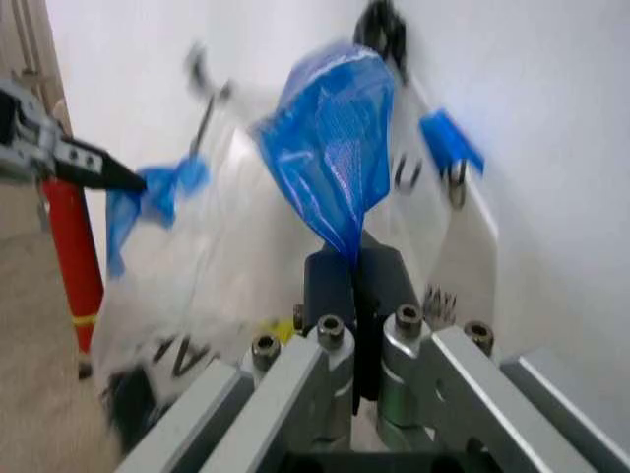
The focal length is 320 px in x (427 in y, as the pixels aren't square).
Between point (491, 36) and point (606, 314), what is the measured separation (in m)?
0.304

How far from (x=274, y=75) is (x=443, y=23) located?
26.1 cm

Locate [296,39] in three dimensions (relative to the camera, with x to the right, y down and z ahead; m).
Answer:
(-0.022, -0.234, 0.497)

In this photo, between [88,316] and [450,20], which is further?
[88,316]

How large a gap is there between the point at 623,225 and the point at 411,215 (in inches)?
9.70

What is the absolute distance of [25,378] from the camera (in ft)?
2.860

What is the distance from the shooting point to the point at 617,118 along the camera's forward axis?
0.358m

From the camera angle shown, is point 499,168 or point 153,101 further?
point 153,101

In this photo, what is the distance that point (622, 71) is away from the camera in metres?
0.348

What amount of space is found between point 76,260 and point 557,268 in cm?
109.4

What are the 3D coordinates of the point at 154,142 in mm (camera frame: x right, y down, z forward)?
(-337, -156, 683)

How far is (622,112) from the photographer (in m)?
0.355

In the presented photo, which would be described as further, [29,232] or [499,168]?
[29,232]

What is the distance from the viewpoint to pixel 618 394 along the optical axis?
0.415m

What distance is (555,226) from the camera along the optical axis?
1.331 feet

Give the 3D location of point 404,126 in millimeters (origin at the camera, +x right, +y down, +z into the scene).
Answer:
(122, -110, 414)

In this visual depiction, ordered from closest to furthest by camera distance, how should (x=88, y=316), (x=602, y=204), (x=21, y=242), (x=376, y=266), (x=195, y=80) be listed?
1. (x=376, y=266)
2. (x=602, y=204)
3. (x=195, y=80)
4. (x=88, y=316)
5. (x=21, y=242)

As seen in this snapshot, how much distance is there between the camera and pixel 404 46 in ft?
1.378

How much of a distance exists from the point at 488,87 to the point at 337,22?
22.0 cm

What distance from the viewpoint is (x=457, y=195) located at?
377 mm

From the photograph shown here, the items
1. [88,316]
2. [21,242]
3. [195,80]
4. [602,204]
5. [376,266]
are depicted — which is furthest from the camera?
[21,242]

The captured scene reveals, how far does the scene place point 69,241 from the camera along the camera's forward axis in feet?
2.869

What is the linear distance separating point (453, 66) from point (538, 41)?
0.308 ft
